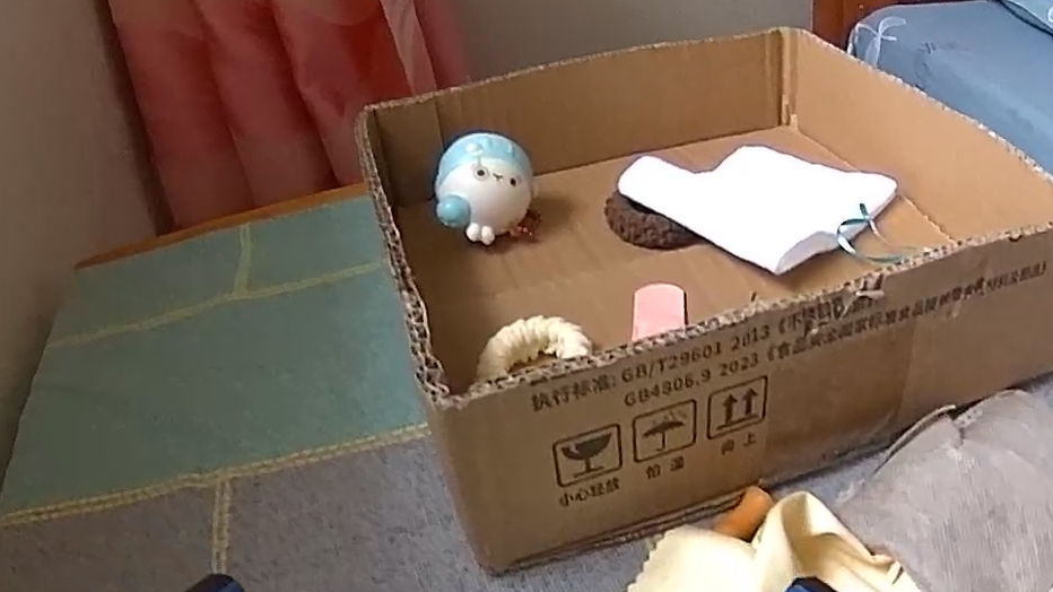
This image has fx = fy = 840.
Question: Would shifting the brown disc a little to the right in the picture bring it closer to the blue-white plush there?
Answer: no

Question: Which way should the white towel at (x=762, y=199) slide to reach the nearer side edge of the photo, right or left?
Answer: right

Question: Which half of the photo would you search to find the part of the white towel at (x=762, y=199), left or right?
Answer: right

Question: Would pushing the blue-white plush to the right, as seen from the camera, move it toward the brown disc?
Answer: yes

